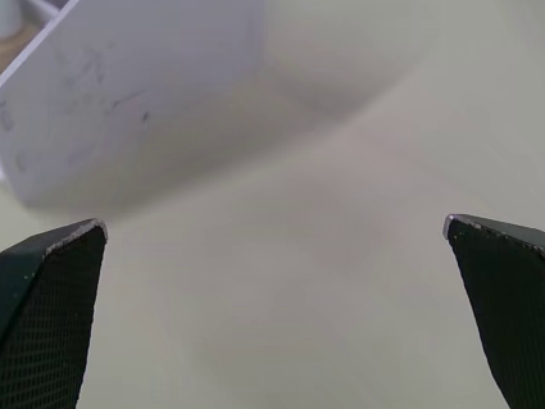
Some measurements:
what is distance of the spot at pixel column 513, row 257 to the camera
8.2 cm
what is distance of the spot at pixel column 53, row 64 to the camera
22.3 cm
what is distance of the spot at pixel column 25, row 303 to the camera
6.2 cm
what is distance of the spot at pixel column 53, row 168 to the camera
25.8 cm
